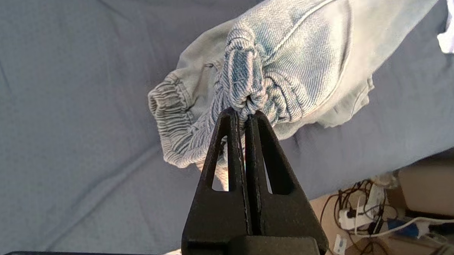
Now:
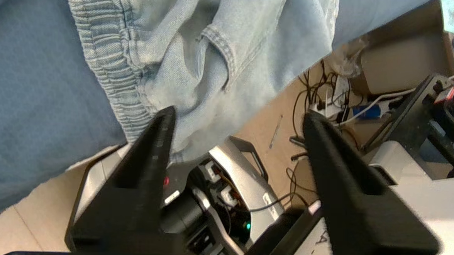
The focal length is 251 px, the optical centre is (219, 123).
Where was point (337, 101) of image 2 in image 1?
[370, 211]
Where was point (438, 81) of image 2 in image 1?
[451, 254]
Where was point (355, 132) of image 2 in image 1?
[388, 247]
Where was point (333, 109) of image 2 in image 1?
[365, 219]
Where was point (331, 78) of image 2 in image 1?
[366, 185]
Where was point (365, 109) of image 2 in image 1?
[402, 226]
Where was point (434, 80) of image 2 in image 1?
[447, 251]
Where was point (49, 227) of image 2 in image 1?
out of view
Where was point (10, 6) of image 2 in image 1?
[129, 182]
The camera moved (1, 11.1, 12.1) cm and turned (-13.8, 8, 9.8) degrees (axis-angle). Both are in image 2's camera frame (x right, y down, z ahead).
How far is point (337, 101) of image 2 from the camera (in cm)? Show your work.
Same point in image 1: (370, 211)
Lens distortion: small
Corrected for the turn = (370, 211) rotated by (13.8, -8, -9.8) degrees = (327, 123)
Shift in y = 123 − 101 = 22 px
Pixels from centre = 123 − 123 = 0 px
Depth = (focal length × move down − pixels from centre × move ahead) ÷ shift = (251 × 11.1 − 0 × 12.1) ÷ 22 = (2786.1 − 0) ÷ 22 = 2786.1 ÷ 22 = 126.6 cm
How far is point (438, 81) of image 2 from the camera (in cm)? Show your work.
Same point in image 1: (451, 254)
Lens distortion: small
Corrected for the turn = (451, 254) rotated by (13.8, -8, -9.8) degrees = (391, 145)
Shift in y = 145 − 81 = 64 px
Pixels from centre = 145 − 123 = 22 px
Depth = (focal length × move down − pixels from centre × move ahead) ÷ shift = (251 × 11.1 − 22 × 12.1) ÷ 64 = (2786.1 − 266.2) ÷ 64 = 2519.9 ÷ 64 = 39.4 cm
